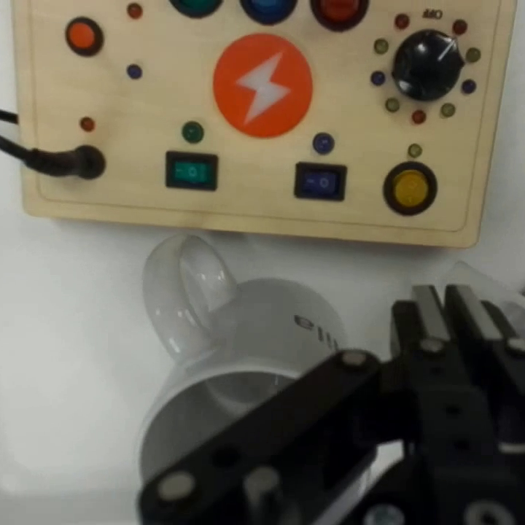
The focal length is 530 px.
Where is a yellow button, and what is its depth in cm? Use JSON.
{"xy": [413, 191], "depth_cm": 22.7}
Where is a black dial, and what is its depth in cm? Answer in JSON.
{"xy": [429, 60], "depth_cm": 19.9}
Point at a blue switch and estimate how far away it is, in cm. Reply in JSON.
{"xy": [319, 181], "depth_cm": 22.3}
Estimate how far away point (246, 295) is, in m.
0.24
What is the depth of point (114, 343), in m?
0.27
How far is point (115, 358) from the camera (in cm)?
27.3
